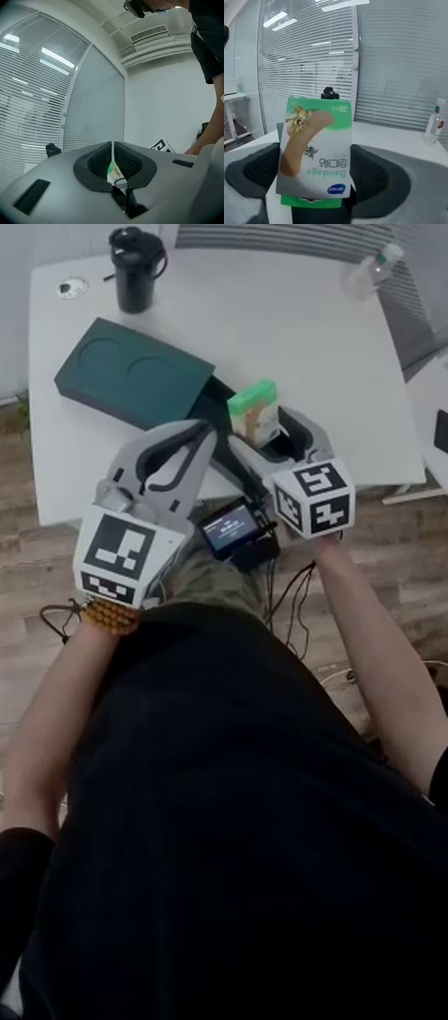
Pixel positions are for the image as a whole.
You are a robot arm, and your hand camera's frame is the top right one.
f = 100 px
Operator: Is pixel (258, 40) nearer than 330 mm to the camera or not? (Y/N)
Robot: N
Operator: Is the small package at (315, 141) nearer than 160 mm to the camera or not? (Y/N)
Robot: Y
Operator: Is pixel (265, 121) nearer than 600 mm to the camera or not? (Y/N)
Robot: N
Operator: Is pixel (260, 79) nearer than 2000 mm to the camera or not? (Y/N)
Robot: Y
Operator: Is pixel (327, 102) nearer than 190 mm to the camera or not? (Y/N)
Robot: Y
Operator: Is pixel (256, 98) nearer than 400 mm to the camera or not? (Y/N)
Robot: N
